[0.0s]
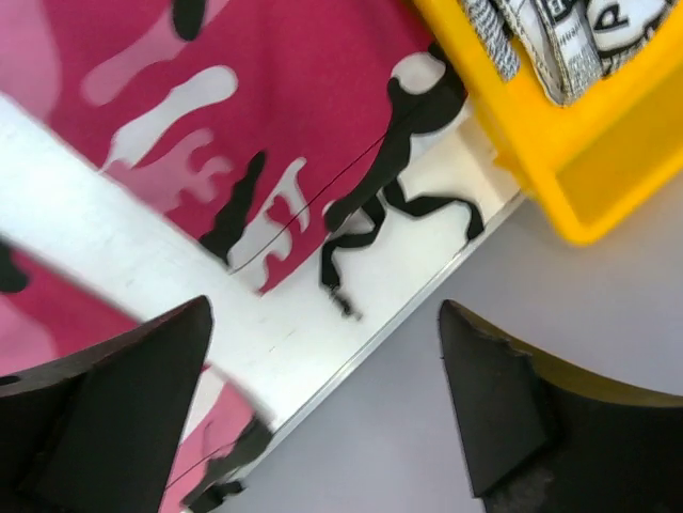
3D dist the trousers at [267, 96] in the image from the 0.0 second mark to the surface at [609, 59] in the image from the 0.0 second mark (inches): 7.9
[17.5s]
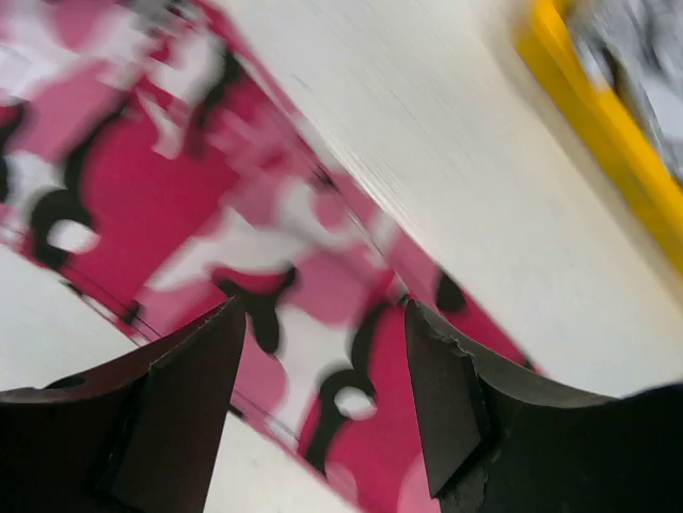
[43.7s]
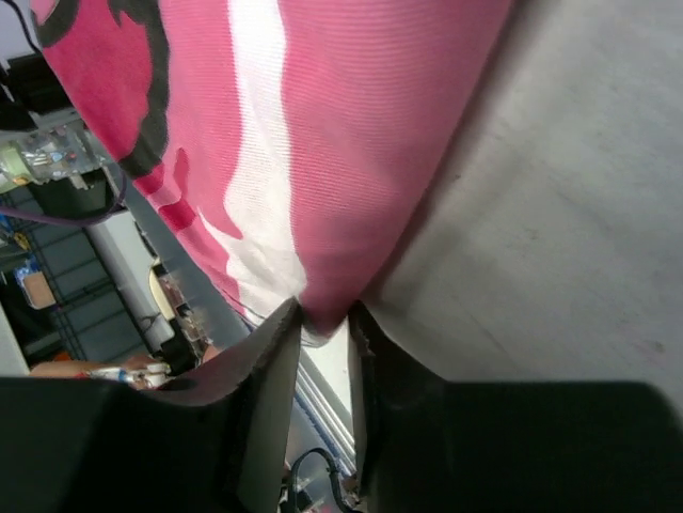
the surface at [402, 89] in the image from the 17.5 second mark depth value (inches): 12.1
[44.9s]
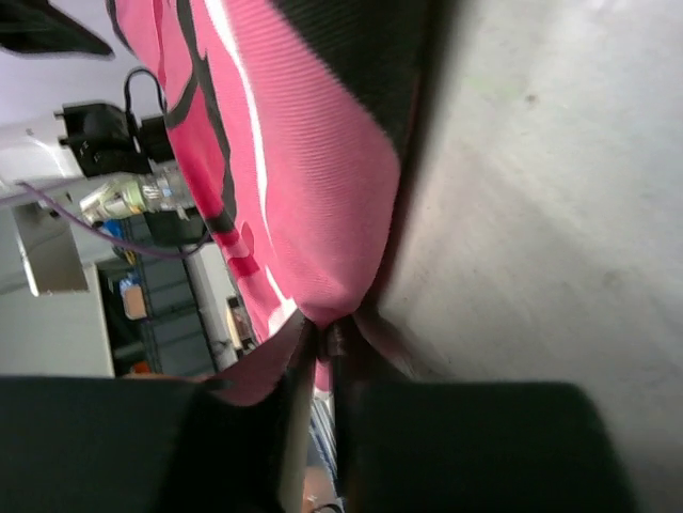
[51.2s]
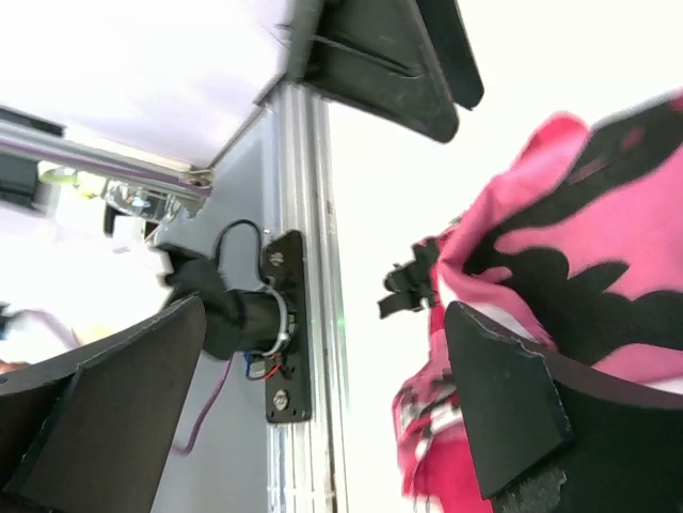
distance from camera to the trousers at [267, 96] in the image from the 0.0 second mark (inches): 9.1
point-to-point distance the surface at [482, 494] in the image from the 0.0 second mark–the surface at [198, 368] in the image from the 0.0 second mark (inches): 3.6
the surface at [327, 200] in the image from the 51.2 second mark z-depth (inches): 17.1
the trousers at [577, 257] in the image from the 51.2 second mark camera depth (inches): 7.7
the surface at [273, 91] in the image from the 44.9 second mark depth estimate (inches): 2.8
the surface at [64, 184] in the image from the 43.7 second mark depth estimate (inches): 77.2
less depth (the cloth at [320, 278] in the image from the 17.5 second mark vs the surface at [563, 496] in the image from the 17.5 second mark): surface at [563, 496] in the image from the 17.5 second mark
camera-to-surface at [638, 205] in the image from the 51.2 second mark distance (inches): 6.8
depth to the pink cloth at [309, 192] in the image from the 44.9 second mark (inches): 3.3
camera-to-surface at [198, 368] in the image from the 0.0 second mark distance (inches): 5.4
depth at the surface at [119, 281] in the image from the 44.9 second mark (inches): 106.9
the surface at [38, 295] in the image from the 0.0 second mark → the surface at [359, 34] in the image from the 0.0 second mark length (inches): 9.4
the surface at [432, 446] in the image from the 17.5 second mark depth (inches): 4.2
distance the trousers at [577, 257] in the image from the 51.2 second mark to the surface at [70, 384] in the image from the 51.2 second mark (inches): 7.9
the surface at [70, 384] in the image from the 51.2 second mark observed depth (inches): 3.0
